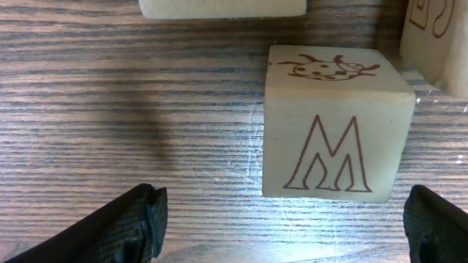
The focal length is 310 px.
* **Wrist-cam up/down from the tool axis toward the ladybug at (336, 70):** Up.
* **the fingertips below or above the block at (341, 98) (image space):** Below.
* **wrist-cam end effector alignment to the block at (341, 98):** 0.6 inches right, 1.8 inches up.
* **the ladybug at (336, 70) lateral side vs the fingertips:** Right.
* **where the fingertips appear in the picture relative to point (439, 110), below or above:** Below.
